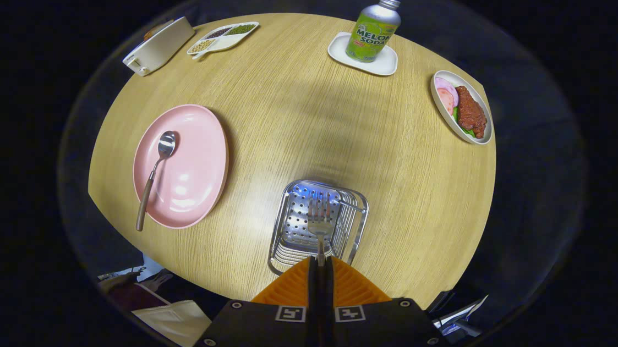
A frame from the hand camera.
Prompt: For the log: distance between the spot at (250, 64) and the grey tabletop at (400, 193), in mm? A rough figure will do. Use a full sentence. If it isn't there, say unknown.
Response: unknown

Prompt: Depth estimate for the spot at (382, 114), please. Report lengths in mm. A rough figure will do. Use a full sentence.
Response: The distance from the camera to the spot at (382, 114) comes out to 259 mm.

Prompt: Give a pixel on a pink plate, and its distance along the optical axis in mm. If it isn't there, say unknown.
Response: (196, 168), 235 mm

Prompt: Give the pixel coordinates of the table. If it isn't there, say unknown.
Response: (306, 117)

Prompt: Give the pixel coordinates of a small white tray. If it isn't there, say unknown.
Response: (388, 66)

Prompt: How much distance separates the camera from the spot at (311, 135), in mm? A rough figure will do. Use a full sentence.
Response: The range from the camera to the spot at (311, 135) is 252 mm.

